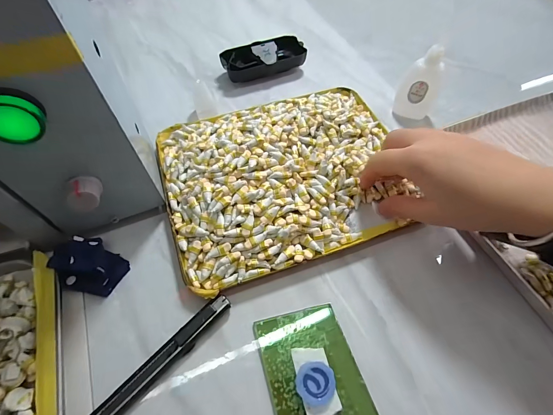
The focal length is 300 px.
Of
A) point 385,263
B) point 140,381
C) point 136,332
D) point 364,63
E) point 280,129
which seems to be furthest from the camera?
point 364,63

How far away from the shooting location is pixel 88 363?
224mm

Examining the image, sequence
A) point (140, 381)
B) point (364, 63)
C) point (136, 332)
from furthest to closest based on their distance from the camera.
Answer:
point (364, 63)
point (136, 332)
point (140, 381)

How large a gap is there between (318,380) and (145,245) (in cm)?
18.6

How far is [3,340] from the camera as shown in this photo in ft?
0.710

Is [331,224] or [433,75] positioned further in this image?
[433,75]

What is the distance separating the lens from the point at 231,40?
0.453m

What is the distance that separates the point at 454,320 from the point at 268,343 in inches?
5.98

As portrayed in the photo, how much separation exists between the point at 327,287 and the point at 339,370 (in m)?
0.062

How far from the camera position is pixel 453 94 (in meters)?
0.385

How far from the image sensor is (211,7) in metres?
0.505

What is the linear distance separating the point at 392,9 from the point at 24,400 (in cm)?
67.3

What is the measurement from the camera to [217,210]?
26.0 centimetres

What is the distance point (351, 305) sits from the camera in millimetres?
246

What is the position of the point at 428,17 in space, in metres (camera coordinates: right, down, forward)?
(0.249, -0.312, 0.487)

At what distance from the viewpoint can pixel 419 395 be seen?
21.3 cm

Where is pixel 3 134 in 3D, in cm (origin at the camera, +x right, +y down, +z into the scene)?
(-15.0, -4.0, 16.3)

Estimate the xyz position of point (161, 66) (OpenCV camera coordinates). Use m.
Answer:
(-0.161, -0.197, 0.414)

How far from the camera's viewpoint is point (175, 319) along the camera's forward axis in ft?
0.791

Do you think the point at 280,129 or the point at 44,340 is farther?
the point at 280,129

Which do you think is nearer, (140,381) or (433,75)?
(140,381)

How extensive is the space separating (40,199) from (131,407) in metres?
0.165

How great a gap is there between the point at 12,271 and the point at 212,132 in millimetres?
218
